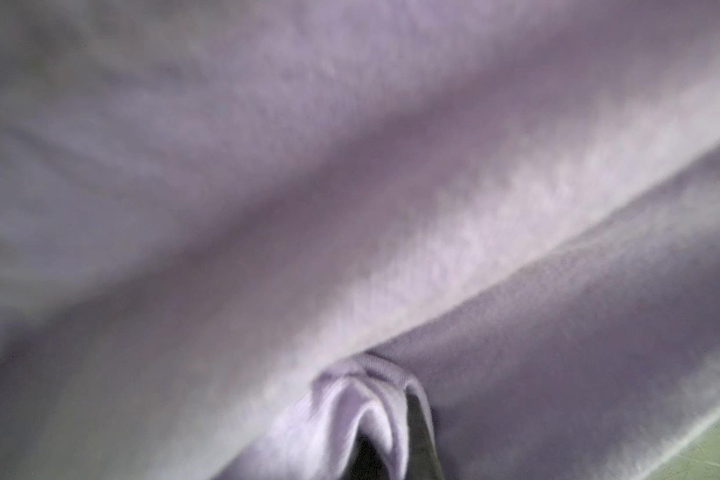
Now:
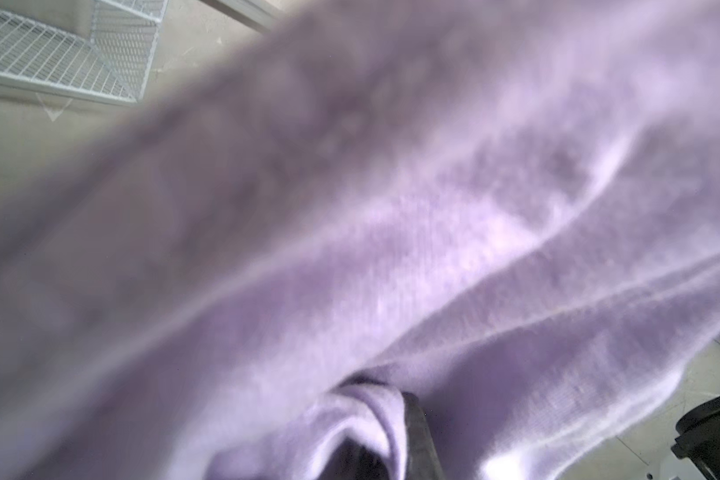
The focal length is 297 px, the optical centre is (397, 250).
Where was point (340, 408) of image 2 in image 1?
moved
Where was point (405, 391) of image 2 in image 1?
moved
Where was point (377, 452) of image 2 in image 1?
moved
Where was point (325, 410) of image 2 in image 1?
moved
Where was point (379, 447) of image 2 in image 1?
moved
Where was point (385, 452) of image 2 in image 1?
moved
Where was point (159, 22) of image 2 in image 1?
out of view
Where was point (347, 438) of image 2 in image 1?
moved
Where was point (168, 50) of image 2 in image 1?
out of view
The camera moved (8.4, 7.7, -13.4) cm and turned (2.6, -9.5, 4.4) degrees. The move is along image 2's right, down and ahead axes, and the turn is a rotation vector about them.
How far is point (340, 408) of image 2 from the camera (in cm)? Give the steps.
In image 1: it moved, so can't triangulate
Estimated depth ≈ 7.5 cm
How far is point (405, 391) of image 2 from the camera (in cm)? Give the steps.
In image 1: it moved, so can't triangulate
Estimated depth ≈ 9.2 cm
